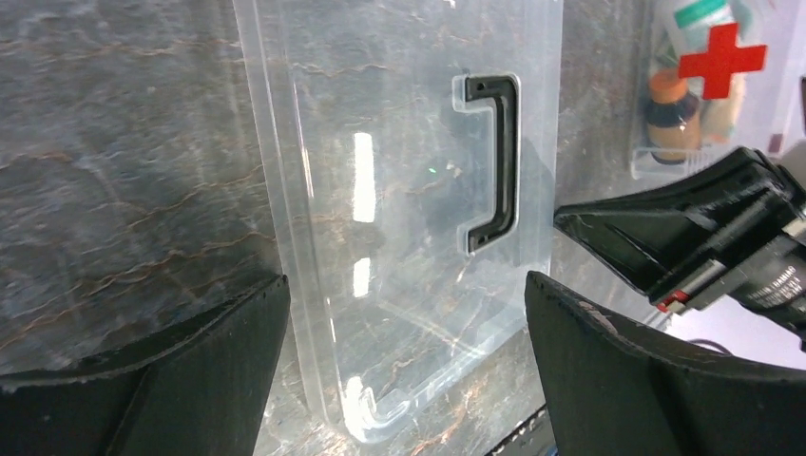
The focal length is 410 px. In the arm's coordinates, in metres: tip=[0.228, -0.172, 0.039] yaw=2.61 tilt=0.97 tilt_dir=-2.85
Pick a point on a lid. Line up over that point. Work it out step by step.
Lid: at (667, 85)
Going straight down, the gripper lands at: (347, 261)
Gap right in the picture ≈ 0.339 m
Gap up in the picture ≈ 0.093 m
Picture right, in the arm's axes = (cos(yaw), sin(yaw)) = (cos(2.61), sin(2.61)) = (-0.862, 0.507)
Picture up, in the arm's axes = (-sin(yaw), cos(yaw)) = (-0.507, -0.862)
Move = gap right × picture right + gap up × picture up = 0.339 × (-0.862, 0.507) + 0.093 × (-0.507, -0.862) = (-0.339, 0.092) m
Goal = tip + move = (0.228, -0.172) + (-0.339, 0.092) = (-0.111, -0.080) m
Distance to move = √((-0.339)² + 0.092²) = 0.351 m
Lined up already (within 0.02 m)? 0.351 ≥ 0.02, so no
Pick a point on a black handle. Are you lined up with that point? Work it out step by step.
Black handle: at (496, 87)
Going straight down, the gripper lands at: (347, 261)
Gap right in the picture ≈ 0.100 m
Gap up in the picture ≈ 0.076 m
Picture right, in the arm's axes = (cos(yaw), sin(yaw)) = (cos(2.61), sin(2.61)) = (-0.862, 0.507)
Picture up, in the arm's axes = (-sin(yaw), cos(yaw)) = (-0.507, -0.862)
Move = gap right × picture right + gap up × picture up = 0.100 × (-0.862, 0.507) + 0.076 × (-0.507, -0.862) = (-0.125, -0.015) m
Goal = tip + move = (0.228, -0.172) + (-0.125, -0.015) = (0.103, -0.187) m
Distance to move = √((-0.125)² + (-0.015)²) = 0.126 m
Lined up (within 0.02 m)? 0.126 ≥ 0.02, so no
